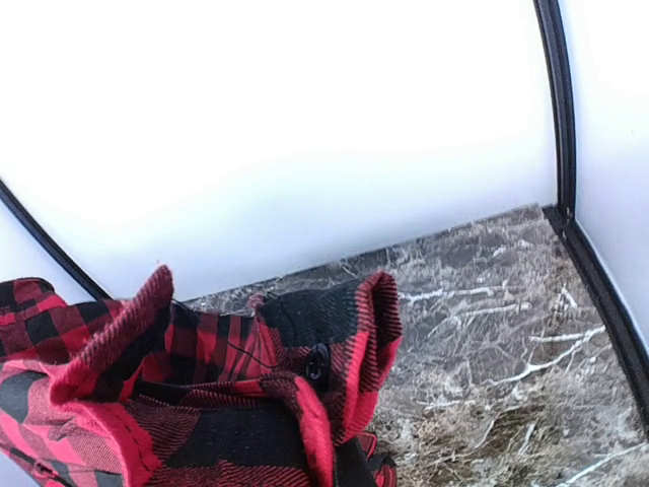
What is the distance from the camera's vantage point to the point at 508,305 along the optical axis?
0.462m

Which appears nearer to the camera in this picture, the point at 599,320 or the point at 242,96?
the point at 599,320

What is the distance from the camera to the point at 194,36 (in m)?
0.450

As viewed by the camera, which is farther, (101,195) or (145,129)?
(101,195)

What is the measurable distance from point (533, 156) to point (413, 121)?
233 millimetres

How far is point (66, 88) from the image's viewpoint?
20.09 inches

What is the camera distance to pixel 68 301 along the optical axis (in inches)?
31.66

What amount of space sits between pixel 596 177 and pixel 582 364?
29.0 centimetres

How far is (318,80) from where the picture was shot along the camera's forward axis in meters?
0.487

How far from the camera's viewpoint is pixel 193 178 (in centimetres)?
62.8

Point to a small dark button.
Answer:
(316,361)

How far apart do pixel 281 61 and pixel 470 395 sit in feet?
1.784

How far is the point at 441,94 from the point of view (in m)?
0.477

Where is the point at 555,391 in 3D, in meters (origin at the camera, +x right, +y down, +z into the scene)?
(0.304, 0.186, 0.340)

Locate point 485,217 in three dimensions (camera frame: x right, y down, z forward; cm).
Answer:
(32.5, -5.1, 61.0)

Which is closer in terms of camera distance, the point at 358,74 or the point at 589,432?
the point at 589,432

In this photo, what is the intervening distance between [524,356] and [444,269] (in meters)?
0.217

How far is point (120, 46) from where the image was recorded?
46.0cm
